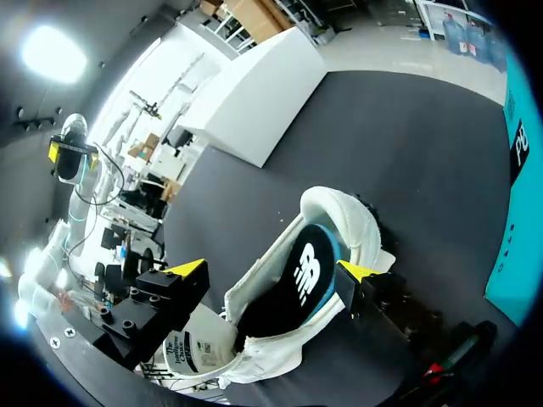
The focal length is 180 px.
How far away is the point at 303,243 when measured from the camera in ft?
0.464

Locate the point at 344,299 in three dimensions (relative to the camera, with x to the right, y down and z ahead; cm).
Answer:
(4.0, 5.6, 8.4)

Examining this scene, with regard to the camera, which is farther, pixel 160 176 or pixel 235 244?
pixel 160 176

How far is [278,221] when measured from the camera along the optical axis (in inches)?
10.67

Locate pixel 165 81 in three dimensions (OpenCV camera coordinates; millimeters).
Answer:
(-2519, -2761, 2944)

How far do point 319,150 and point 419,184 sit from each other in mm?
164

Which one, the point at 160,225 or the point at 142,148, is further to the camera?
the point at 142,148

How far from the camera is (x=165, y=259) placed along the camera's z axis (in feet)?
5.402

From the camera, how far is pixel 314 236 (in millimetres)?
133

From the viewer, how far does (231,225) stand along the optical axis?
0.343 m

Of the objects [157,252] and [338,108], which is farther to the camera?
[157,252]

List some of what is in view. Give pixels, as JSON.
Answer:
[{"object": "shoe", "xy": [344, 222]}, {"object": "insole", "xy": [299, 284]}]

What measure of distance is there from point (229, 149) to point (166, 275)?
308mm

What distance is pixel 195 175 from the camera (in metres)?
0.581

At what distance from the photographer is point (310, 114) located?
323mm

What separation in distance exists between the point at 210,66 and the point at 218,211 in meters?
4.676

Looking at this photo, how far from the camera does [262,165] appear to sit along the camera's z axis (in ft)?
1.153

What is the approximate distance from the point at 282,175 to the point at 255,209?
0.075 meters
